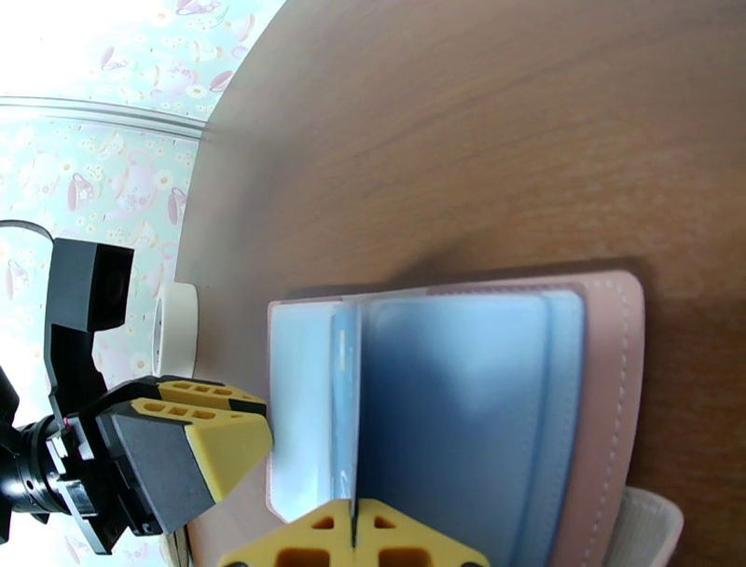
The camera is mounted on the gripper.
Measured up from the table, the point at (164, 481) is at 62 mm.
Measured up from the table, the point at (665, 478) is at 0 mm.
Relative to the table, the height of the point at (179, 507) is 56 mm.
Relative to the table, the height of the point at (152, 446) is 66 mm.
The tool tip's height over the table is 20 mm.
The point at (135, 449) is 73 mm above the table.
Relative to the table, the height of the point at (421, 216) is 0 mm.
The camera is 78 mm above the table.
